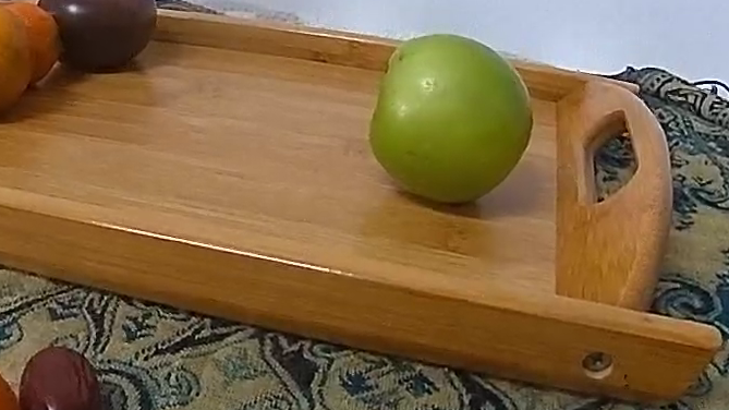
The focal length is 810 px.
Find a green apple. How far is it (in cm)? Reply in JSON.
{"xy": [450, 118], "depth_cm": 26.4}
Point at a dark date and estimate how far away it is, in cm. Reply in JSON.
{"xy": [60, 401], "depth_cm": 17.7}
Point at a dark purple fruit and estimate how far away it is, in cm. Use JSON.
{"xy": [98, 3], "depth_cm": 38.8}
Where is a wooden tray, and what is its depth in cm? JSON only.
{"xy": [172, 172], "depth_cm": 30.0}
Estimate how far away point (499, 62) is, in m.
0.27
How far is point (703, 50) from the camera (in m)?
0.58
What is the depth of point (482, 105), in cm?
26.3
